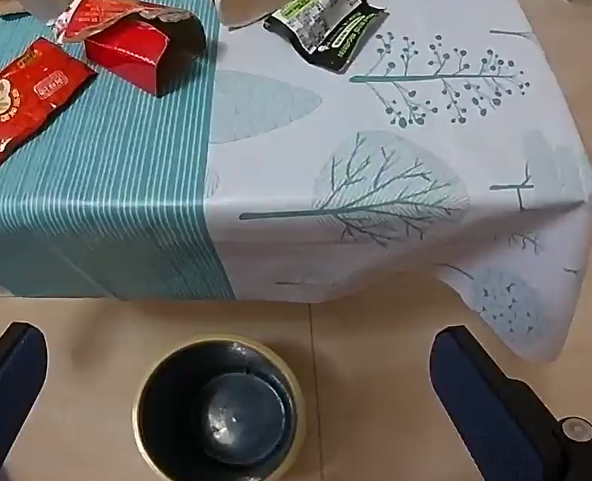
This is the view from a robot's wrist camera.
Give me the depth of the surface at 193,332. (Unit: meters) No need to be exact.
1.02 meters
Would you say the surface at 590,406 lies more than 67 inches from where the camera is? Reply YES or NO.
NO
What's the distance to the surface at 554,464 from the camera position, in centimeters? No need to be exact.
7 centimeters
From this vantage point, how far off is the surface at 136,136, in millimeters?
308 millimeters
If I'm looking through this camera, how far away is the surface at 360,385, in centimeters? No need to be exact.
99 centimeters
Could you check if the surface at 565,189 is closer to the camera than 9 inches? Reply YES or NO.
NO
